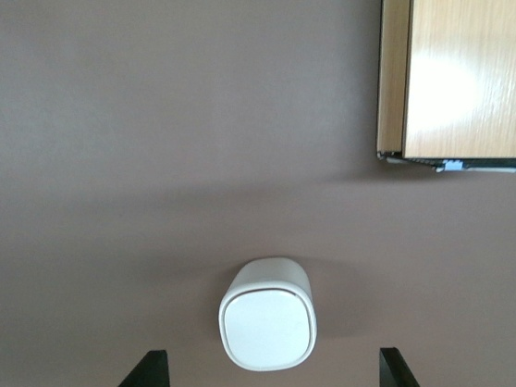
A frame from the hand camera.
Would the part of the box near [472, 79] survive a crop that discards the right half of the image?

No

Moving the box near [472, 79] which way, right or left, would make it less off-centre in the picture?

Left

